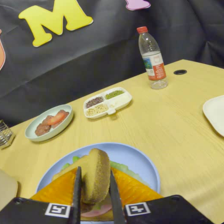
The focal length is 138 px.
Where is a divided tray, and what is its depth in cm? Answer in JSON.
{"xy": [107, 103], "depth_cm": 45.1}
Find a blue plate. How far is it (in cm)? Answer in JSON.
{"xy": [138, 160], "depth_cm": 19.7}
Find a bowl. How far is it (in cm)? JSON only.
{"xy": [48, 123], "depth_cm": 47.2}
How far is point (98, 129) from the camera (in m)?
0.358
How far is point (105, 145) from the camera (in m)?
0.251
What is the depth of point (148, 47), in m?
0.355
